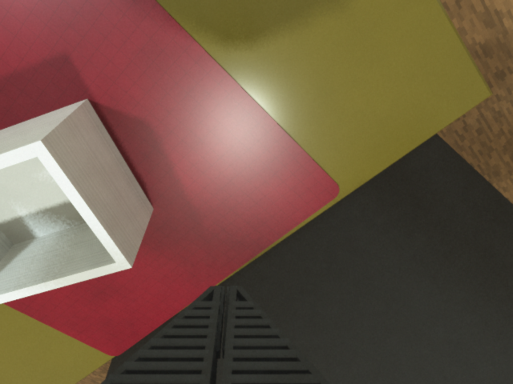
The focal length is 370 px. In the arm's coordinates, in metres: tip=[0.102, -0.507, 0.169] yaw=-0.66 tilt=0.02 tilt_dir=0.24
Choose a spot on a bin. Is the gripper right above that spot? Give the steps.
Bin: at (48, 218)
Going straight down, the gripper lands at: (235, 139)
Offset right in the image ≈ -0.155 m
Offset up in the image ≈ -0.070 m
Image right, in the arm's axes = (cos(yaw), sin(yaw)) = (cos(-0.66), sin(-0.66)) = (0.790, -0.613)
Image up, in the arm's axes = (-sin(yaw), cos(yaw)) = (0.613, 0.790)
Move = offset right * image right + offset up * image up = -0.155 * (0.790, -0.613) + (-0.070) * (0.613, 0.790) = (-0.165, 0.040) m
New position = tip + move = (0.102, -0.507) + (-0.165, 0.040) = (-0.063, -0.467) m
Distance to move = sqrt((-0.165)^2 + 0.040^2) = 0.170 m
Lined up (within 0.02 m)? 0.170 >= 0.02, so no
